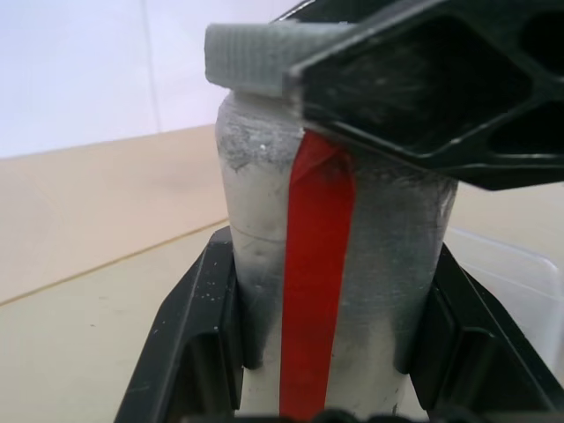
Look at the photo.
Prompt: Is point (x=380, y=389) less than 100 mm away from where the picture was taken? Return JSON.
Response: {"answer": true}

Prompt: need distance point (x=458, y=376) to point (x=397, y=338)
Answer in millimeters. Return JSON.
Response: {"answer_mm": 12}

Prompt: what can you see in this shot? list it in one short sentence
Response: there's a whitish-grey rounded object with a red stripe, black gripper parts around it, a pale beige surface, a white backdrop and a clear plastic-looking thing on the right.

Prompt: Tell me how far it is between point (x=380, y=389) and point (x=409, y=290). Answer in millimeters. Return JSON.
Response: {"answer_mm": 26}

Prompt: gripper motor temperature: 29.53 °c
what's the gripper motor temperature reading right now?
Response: 29.53 °c

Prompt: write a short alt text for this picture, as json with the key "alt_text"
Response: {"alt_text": "close-up of a black gripper around a pale cylindrical object with a red stripe down its front"}

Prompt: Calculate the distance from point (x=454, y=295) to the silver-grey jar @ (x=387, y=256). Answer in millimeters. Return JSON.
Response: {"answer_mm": 18}

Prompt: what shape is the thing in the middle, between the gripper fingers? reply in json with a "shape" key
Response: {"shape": "roughly cylindrical"}

